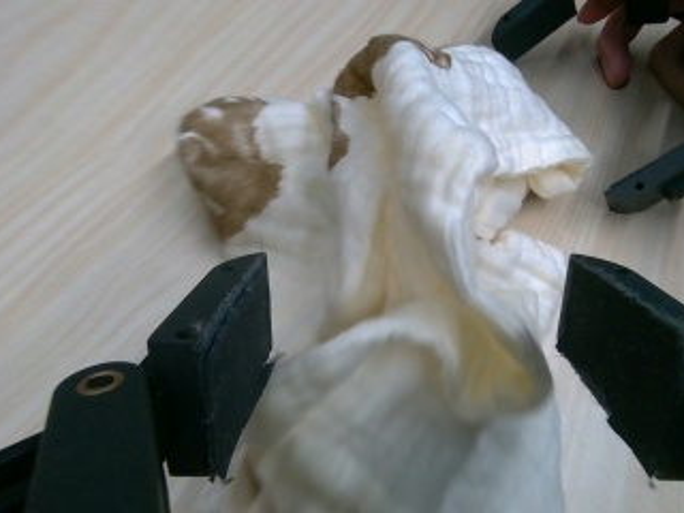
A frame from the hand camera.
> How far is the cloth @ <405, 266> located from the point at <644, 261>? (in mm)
approx. 122 mm
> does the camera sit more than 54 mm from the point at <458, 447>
yes
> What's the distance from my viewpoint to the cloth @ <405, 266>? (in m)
approx. 0.114 m
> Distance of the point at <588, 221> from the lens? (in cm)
approx. 18.4 cm
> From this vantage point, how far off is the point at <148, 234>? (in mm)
approx. 159 mm
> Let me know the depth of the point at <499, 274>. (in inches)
approx. 6.5 in
